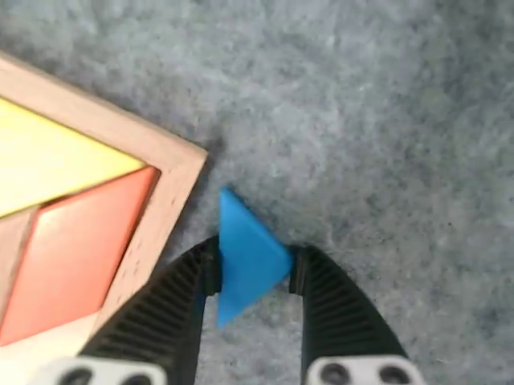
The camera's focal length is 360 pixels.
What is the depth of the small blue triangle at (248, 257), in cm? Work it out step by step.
Actual size ~ 2.3 cm
Edges: (220, 257), (291, 257)
Size in the image = 291 - 220 = 71 px
Distance from the camera = focal length * actual size / size in the image = 360 * 2.3 / 71 = 11.7 cm
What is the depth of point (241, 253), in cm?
11.5
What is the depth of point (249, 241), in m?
0.114
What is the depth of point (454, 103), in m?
0.113
